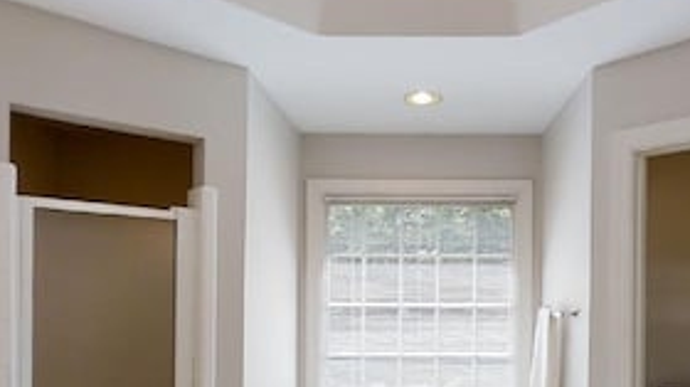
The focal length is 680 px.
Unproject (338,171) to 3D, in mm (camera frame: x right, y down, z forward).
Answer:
(-16, -111, 4129)

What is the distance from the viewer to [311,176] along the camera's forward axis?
414 centimetres

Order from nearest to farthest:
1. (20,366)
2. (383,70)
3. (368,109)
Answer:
(20,366), (383,70), (368,109)

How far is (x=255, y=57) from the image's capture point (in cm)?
290

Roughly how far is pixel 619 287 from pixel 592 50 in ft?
3.02

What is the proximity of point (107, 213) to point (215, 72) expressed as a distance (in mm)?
731

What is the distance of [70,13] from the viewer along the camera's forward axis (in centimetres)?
254

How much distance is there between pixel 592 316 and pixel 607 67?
40.0 inches

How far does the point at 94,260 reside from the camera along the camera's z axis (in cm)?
259

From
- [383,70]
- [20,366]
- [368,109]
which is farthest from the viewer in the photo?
[368,109]

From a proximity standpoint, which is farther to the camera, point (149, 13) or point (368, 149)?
point (368, 149)

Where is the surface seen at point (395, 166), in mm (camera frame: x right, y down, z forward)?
(321, -143, 4097)

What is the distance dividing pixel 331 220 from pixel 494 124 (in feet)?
3.69

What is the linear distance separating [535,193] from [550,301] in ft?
2.37

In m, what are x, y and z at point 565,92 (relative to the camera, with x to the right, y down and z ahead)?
(1.04, -0.46, 3.14)

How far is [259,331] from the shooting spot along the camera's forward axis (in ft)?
10.3

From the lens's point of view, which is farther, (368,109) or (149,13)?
(368,109)

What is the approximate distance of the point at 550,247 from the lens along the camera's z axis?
3.65 metres

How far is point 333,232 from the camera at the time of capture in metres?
4.14

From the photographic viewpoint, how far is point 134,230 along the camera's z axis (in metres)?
2.70

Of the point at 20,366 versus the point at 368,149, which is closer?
the point at 20,366

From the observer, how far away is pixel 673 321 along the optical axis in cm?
373

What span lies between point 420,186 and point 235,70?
1.46m
